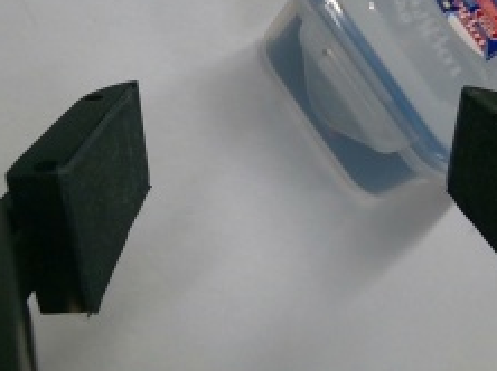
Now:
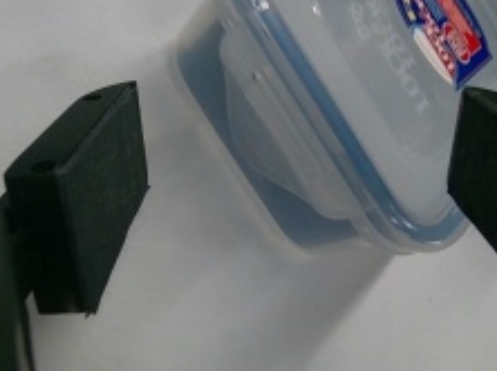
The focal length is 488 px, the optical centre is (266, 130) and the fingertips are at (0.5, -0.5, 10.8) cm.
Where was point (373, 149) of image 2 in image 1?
[415, 101]
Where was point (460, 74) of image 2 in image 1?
[490, 48]
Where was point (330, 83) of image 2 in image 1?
[381, 54]
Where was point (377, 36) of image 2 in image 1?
[417, 20]
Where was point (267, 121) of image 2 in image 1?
[335, 85]
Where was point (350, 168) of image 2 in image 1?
[398, 112]
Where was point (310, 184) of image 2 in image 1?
[368, 128]
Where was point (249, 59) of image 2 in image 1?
[321, 39]
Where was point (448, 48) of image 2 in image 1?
[480, 28]
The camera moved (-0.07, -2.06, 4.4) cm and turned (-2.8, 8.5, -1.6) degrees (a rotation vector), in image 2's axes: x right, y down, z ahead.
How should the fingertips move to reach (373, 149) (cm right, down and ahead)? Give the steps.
In image 1: (415, 101)
Lens distortion: small
With the camera's turn undone = (415, 101) rotated by (2.8, -8.5, 1.6) degrees = (340, 81)
Disparity in y = 81 - 149 = -68 px
Pixels from centre = 81 - 130 = -49 px
Depth = (focal length * move down - pixels from centre * move ahead) / disparity = (488 * (-2.06) - (-49) * 4.4) / (-68) = (-1005.28 - (-215.6)) / (-68) = -789.68 / (-68) = 11.6 cm
Right of the camera = (x - centre x) * depth / focal length = (373 - 266) * 11.6 / 488 = 2.5 cm
Down from the camera = (y - centre y) * depth / focal length = (149 - 130) * 11.6 / 488 = 0.5 cm
From the fingertips = (right, down, depth) - fingertips = (2.5, 0.5, 11.6) - (0.5, -0.5, 10.8) = (2.0, 1.0, 0.8) cm
Is that point where the fingertips would close? maybe
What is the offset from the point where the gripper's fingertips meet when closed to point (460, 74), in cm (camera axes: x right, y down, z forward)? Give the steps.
In image 1: (490, 48)
Lens distortion: small
With the camera's turn undone = (490, 48) rotated by (2.8, -8.5, 1.6) degrees = (411, 33)
Disparity in x = 411 - 460 = -49 px
Pixels from centre = 411 - 266 = 145 px
Depth = (focal length * move right - pixels from centre * move ahead) / disparity = (488 * (-0.07) - 145 * 4.4) / (-49) = (-34.16 - 638) / (-49) = -672.16 / (-49) = 13.7 cm
Right of the camera = (x - centre x) * depth / focal length = (460 - 266) * 13.7 / 488 = 5.4 cm
Down from the camera = (y - centre y) * depth / focal length = (74 - 130) * 13.7 / 488 = -1.6 cm
From the fingertips = (right, down, depth) - fingertips = (5.4, -1.6, 13.7) - (0.5, -0.5, 10.8) = (4.9, -1.1, 2.9) cm
Is that point where the fingertips would close? no
